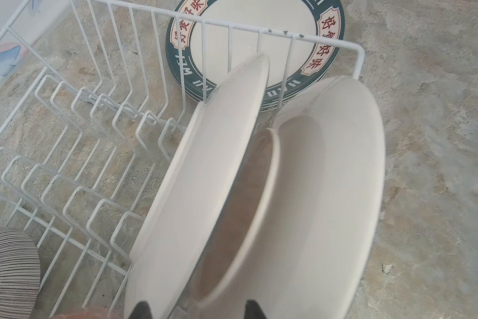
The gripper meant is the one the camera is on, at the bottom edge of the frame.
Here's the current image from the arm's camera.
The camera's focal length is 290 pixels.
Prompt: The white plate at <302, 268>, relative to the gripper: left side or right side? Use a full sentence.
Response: Relative to the end effector, the white plate at <302, 268> falls on the right.

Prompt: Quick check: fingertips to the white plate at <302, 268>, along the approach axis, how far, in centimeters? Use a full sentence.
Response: Along the tool axis, the white plate at <302, 268> sits beyond the tool tip by 1.6cm.

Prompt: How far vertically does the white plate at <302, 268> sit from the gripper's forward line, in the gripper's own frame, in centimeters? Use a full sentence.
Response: In the tool frame, the up-or-down offset from the tool line to the white plate at <302, 268> is 0.3cm up.

